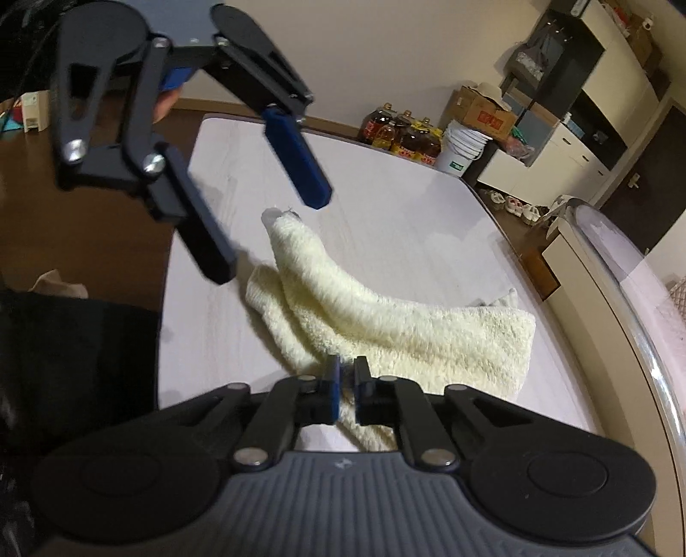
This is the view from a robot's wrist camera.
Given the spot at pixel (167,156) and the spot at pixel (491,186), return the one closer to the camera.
the spot at pixel (167,156)
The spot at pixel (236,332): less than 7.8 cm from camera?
no
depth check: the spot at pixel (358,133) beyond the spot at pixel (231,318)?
yes
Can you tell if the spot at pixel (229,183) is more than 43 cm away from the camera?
no
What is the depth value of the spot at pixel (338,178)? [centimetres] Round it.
29 cm
